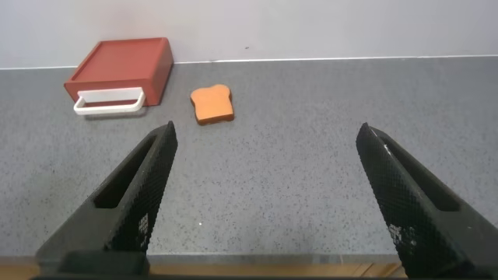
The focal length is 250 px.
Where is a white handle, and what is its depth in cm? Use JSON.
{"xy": [114, 94], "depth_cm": 57.7}
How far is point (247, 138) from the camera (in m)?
0.53
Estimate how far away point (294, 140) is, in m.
0.52
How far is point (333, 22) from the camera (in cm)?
67.2
